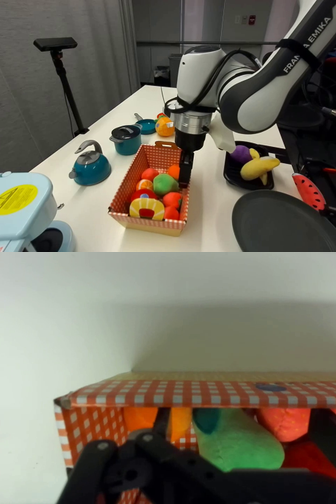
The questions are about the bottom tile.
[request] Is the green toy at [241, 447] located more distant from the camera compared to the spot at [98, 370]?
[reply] Nope.
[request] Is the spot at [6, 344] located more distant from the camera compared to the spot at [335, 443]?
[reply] Yep.
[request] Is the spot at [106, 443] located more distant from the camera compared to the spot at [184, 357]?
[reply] Nope.
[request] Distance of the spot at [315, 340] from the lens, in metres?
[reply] 0.216 m.
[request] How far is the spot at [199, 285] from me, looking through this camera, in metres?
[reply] 0.207 m.
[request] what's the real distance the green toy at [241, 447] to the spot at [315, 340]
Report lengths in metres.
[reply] 0.120 m.
